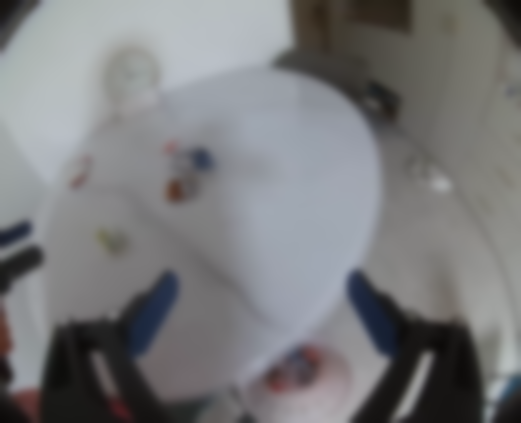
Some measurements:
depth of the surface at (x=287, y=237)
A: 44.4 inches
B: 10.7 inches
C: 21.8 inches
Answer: B
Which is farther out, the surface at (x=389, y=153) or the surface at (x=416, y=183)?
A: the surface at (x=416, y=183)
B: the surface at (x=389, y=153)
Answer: B
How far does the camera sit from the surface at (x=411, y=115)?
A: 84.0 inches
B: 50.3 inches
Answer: B
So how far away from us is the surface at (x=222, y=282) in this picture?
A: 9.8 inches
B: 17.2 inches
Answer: A
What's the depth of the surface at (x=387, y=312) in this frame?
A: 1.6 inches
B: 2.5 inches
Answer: B
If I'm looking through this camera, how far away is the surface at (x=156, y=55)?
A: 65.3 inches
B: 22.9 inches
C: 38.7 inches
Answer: B
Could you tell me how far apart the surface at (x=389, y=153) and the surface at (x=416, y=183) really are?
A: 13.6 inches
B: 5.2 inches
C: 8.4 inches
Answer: A
